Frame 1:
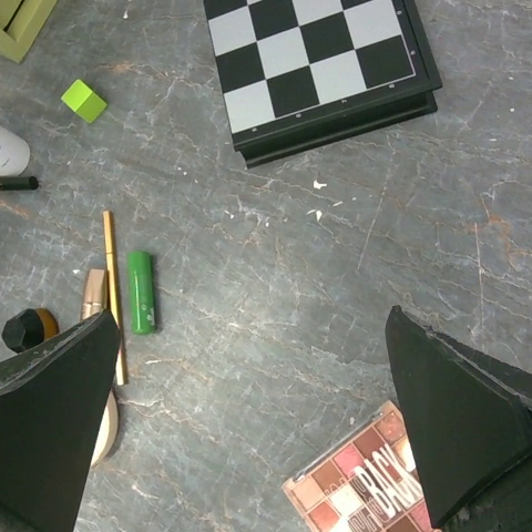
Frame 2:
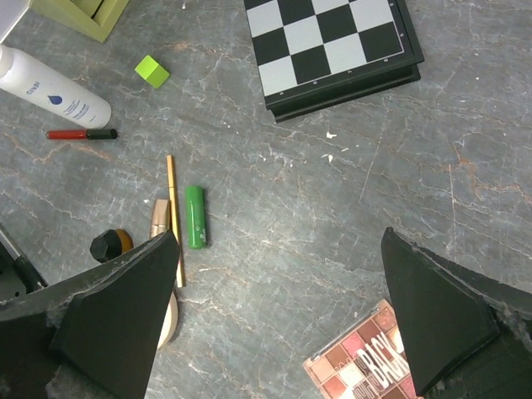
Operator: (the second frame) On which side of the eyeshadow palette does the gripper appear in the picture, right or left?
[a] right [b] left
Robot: b
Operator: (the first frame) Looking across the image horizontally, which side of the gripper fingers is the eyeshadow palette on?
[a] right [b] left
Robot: a
